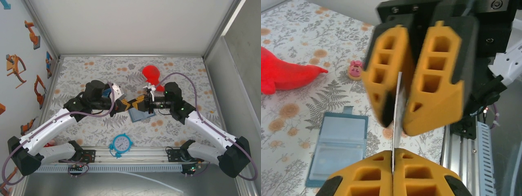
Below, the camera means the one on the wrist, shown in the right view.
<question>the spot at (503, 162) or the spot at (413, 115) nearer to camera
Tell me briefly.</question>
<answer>The spot at (413, 115) is the nearer one.</answer>
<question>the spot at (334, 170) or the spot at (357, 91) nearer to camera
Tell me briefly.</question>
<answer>The spot at (334, 170) is the nearer one.</answer>
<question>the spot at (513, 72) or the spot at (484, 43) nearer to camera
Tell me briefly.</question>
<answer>The spot at (484, 43) is the nearer one.</answer>
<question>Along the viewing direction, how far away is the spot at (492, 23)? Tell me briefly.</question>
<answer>Depth: 108 mm.</answer>
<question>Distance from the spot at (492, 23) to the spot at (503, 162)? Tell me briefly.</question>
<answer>That's roughly 427 mm.</answer>
